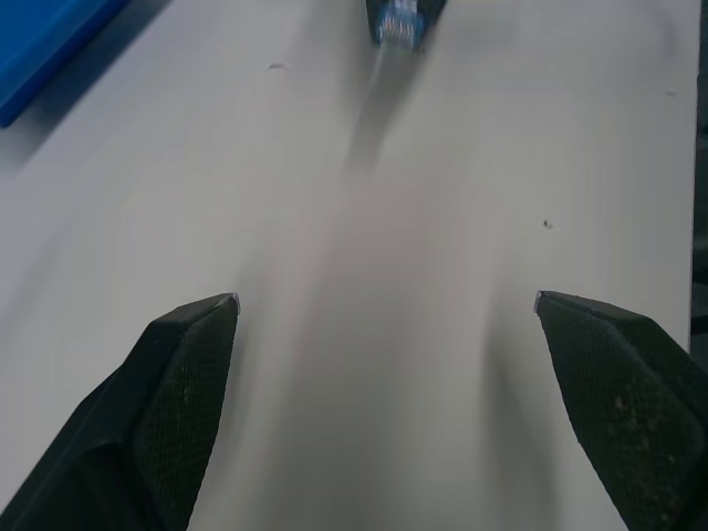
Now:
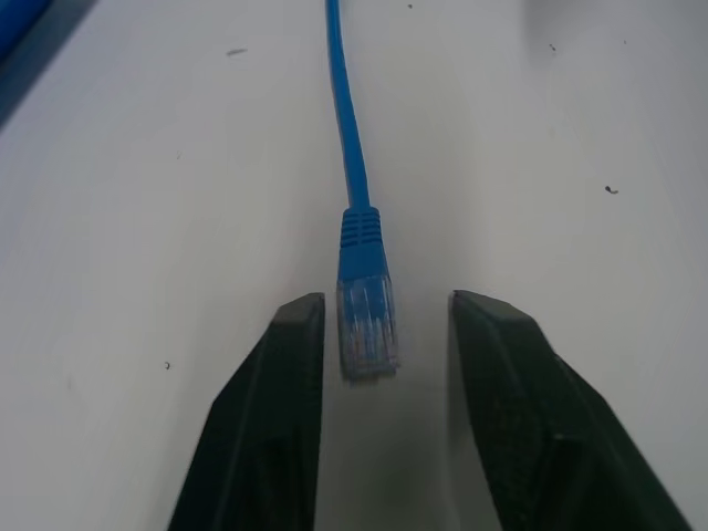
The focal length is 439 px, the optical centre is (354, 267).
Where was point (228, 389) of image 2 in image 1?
on the gripper
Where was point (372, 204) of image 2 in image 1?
moved
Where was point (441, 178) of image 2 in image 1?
[400, 210]
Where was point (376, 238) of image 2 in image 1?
moved
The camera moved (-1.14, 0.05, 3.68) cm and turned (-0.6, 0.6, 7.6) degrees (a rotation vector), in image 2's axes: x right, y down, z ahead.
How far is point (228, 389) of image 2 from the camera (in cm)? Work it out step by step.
Same point in image 1: it moves with the camera, so can't triangulate
Estimated depth ≈ 7.4 cm
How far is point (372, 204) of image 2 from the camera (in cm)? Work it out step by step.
Same point in image 1: it moved, so can't triangulate
Estimated depth ≈ 11.2 cm
